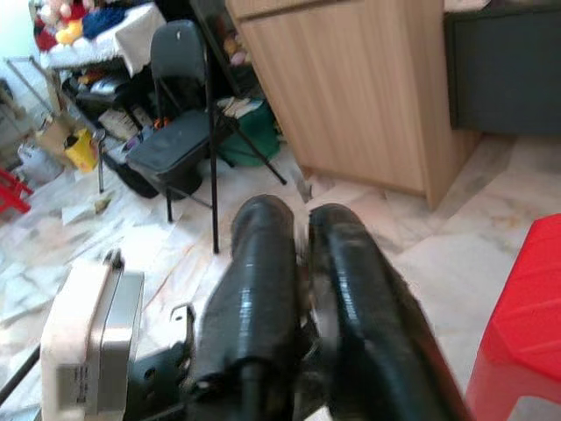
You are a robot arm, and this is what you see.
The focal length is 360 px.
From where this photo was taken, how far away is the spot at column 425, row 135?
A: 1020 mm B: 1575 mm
A
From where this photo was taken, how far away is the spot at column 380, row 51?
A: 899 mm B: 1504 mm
A
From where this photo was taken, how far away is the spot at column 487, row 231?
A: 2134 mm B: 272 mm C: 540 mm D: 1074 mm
D
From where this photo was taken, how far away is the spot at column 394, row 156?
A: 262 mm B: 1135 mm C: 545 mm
B
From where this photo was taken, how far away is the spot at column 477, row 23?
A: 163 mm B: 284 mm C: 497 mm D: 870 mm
D
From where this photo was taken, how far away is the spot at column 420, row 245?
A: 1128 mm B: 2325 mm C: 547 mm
A
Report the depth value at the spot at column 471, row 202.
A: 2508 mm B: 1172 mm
B
